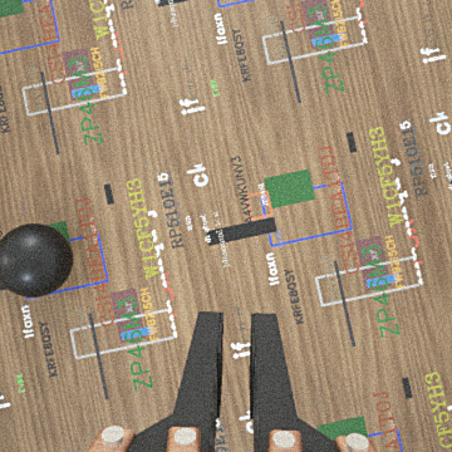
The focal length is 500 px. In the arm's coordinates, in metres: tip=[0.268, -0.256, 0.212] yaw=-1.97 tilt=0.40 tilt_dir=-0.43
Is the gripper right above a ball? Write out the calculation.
Ball: pixel (33, 260)
Going straight down, the gripper lands at: (234, 297)
Offset right in the picture ≈ -0.109 m
Offset up in the picture ≈ 0.021 m
Picture right, in the arm's axes = (cos(yaw), sin(yaw)) = (cos(-1.97), sin(-1.97)) = (-0.389, -0.921)
Picture up, in the arm's axes = (-sin(yaw), cos(yaw)) = (0.921, -0.389)
Move = offset right × picture right + offset up × picture up = -0.109 × (-0.389, -0.921) + 0.021 × (0.921, -0.389) = (0.062, 0.092) m
Goal = tip + move = (0.268, -0.256) + (0.062, 0.092) = (0.330, -0.164) m
Distance to move = √(0.062² + 0.092²) = 0.111 m
Lined up (within 0.02 m)? 0.111 ≥ 0.02, so no
